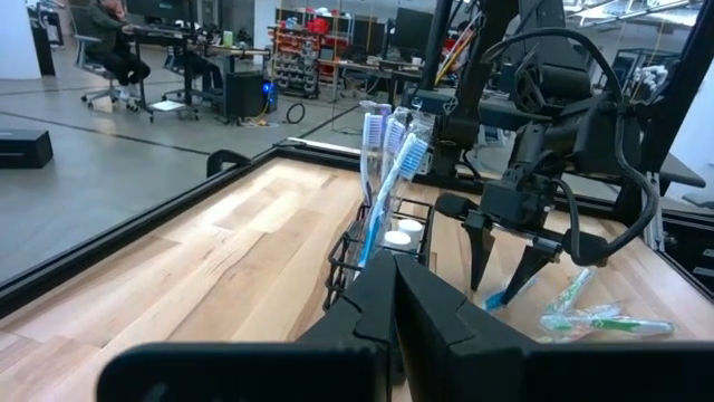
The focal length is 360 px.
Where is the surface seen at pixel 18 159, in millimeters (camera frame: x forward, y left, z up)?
(2268, 2169, 286)

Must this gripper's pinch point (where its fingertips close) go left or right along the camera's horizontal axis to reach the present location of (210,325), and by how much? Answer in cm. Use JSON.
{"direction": "left", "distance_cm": 14.9}

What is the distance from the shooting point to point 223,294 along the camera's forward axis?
0.371 m

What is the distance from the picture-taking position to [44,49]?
387.5cm

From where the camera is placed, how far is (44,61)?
153.82 inches

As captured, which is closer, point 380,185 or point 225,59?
point 380,185

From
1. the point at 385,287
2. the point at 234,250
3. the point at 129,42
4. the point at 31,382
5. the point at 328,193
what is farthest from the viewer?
the point at 129,42

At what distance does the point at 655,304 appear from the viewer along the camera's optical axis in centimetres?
45.2

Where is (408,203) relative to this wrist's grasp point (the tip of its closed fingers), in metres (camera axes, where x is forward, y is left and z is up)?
(0.526, -0.075, 0.020)

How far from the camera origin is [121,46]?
325.9 cm

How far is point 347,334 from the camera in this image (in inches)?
2.37

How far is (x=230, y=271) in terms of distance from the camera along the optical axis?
402mm

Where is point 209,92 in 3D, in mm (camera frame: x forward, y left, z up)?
(3603, 1513, 1123)

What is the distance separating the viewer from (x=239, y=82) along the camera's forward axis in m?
3.463

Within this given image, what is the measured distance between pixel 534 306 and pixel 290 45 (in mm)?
4216

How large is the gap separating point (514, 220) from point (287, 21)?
4253 mm

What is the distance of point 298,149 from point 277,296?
0.467 metres

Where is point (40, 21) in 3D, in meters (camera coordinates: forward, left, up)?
(3.782, 3.373, 1.926)

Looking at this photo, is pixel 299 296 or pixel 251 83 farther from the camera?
pixel 251 83

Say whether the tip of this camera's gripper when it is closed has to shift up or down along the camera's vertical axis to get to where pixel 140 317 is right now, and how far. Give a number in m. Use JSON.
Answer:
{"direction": "down", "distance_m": 0.085}

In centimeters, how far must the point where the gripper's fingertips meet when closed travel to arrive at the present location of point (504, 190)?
30.2

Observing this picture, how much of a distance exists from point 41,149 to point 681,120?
10.357 ft

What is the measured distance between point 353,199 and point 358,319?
556 mm

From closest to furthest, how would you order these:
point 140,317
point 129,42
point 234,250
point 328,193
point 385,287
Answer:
point 385,287, point 140,317, point 234,250, point 328,193, point 129,42

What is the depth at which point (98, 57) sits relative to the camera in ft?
10.681

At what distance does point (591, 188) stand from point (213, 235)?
75.9 centimetres
